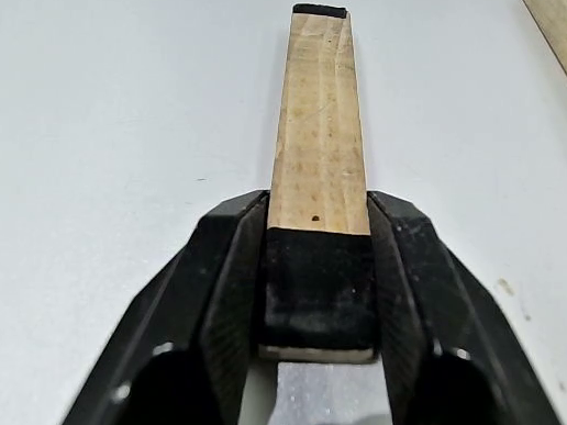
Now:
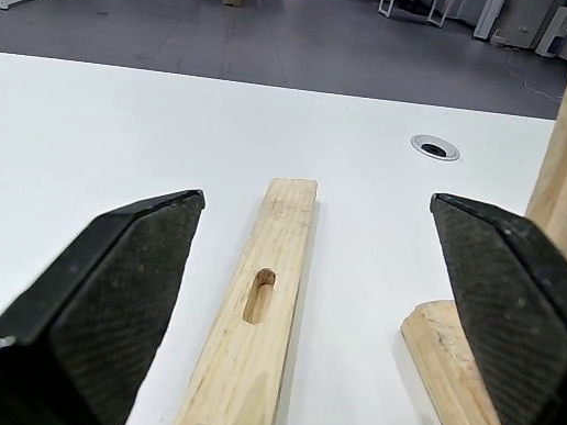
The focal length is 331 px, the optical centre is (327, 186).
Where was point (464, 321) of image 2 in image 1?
on the gripper
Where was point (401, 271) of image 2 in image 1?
out of view
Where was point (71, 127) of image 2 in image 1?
out of view
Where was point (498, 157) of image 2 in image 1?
out of view
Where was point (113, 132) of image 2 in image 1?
out of view
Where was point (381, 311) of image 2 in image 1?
out of view
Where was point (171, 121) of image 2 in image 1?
out of view
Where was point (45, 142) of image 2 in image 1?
out of view
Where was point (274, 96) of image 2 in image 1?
out of view
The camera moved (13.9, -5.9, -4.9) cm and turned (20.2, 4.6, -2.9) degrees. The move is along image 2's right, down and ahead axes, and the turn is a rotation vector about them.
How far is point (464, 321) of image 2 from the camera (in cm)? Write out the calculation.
Same point in image 1: it moves with the camera, so can't triangulate
Depth ≈ 8.0 cm
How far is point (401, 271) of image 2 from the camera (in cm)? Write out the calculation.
Same point in image 1: out of view, so can't triangulate
Depth ≈ 23.0 cm
